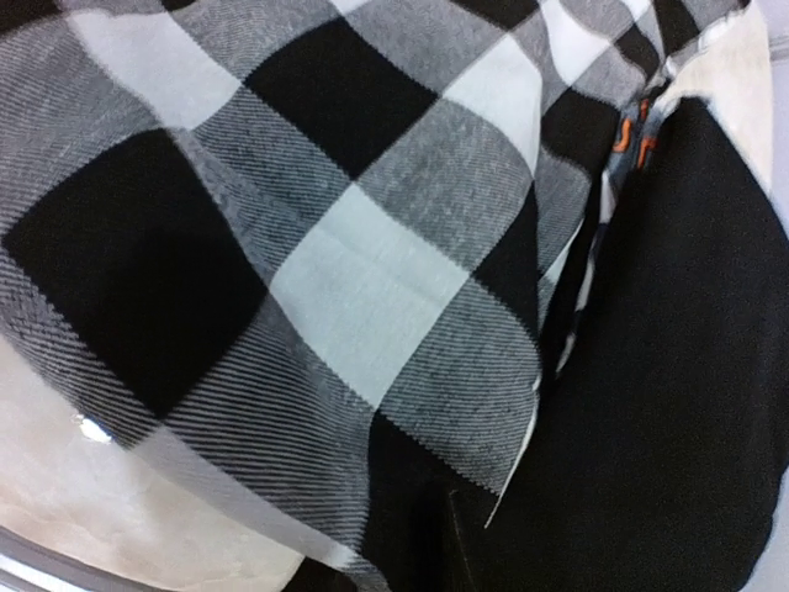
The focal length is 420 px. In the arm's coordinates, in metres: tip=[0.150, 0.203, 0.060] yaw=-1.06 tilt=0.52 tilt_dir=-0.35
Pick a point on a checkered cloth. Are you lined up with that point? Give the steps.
Checkered cloth: at (289, 218)
Where the gripper would land: (401, 511)
Gap right in the image ≈ -0.019 m
Gap up in the image ≈ 0.071 m
Image right, in the arm's axes = (cos(yaw), sin(yaw)) = (cos(-1.06), sin(-1.06)) = (0.489, -0.872)
Image up, in the arm's axes = (-sin(yaw), cos(yaw)) = (0.872, 0.489)
Move = gap right · image right + gap up · image up = -0.019 · (0.489, -0.872) + 0.071 · (0.872, 0.489) = (0.053, 0.051) m
Goal = tip + move = (0.150, 0.203) + (0.053, 0.051) = (0.203, 0.254) m
Distance to move = √(0.053² + 0.051²) = 0.074 m
Lined up (within 0.02 m)? 0.074 ≥ 0.02, so no
